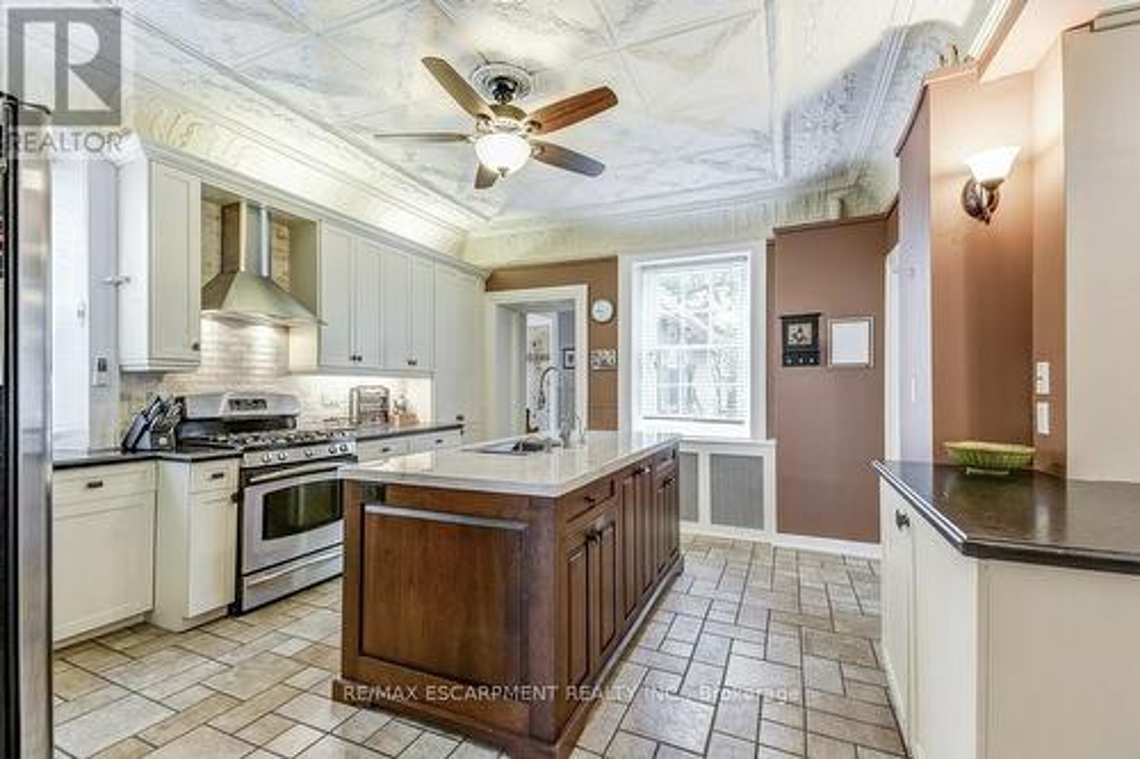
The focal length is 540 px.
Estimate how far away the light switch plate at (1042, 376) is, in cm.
207.1
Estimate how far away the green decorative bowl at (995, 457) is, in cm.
196.3
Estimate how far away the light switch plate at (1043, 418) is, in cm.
205.9
